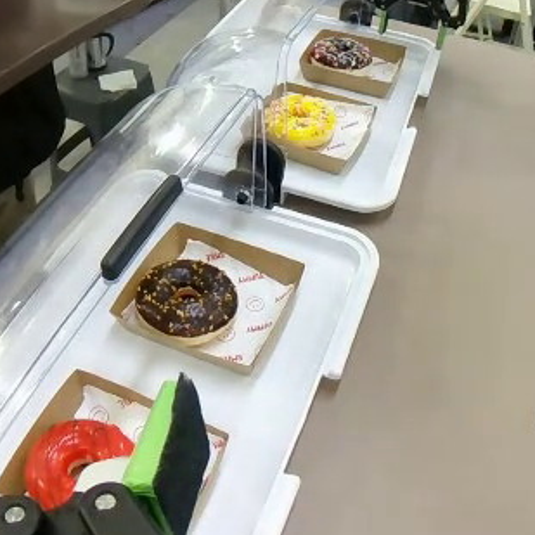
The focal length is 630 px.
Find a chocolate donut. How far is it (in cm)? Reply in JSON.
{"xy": [184, 296], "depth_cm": 55.2}
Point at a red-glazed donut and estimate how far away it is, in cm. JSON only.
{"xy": [77, 444], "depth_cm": 42.4}
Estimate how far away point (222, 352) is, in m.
0.541
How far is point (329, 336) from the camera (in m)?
0.564
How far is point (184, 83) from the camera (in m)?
0.560
